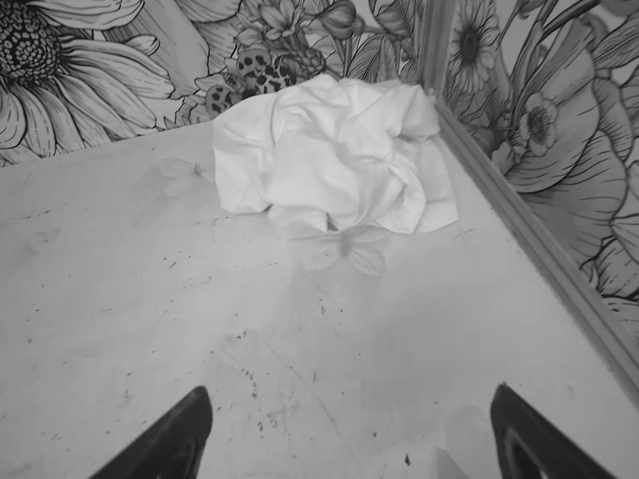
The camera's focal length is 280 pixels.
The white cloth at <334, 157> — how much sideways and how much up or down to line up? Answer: 1.2 cm left and 3.5 cm up
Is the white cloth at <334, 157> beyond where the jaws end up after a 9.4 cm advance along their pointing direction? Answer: yep
